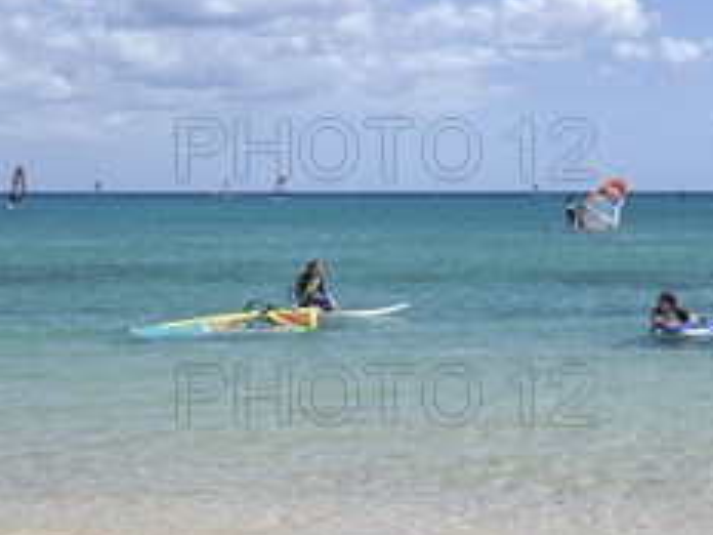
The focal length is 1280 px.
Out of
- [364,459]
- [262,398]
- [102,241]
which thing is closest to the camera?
[364,459]

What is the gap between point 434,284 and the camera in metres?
41.7

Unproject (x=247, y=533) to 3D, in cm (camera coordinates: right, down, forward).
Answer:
(-90, 224, 1097)

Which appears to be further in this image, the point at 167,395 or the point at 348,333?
the point at 348,333

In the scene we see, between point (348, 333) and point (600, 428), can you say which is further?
point (348, 333)

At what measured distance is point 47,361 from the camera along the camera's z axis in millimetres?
22454

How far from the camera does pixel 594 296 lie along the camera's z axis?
118 feet

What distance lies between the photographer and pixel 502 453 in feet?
45.4

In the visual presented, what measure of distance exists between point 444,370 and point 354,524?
9699mm

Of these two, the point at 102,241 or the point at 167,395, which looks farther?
the point at 102,241

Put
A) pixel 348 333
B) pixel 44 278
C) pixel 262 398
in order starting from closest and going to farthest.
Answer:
pixel 262 398 → pixel 348 333 → pixel 44 278

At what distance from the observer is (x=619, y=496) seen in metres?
11.8

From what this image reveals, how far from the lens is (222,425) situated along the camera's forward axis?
1599cm

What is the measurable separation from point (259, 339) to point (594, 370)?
323 inches

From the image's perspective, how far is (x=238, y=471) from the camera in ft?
43.8

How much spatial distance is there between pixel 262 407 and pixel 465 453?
4321 millimetres

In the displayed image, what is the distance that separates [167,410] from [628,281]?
1094 inches

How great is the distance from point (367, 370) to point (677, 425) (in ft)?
22.8

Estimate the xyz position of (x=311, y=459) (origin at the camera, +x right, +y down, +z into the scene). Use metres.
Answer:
(-0.46, 2.06, 13.87)

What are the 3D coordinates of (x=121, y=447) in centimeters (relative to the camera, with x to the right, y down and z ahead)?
(-260, 201, 1468)

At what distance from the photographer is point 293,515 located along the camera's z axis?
1154cm

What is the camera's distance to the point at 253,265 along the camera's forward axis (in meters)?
56.2

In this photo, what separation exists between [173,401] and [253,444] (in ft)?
11.2
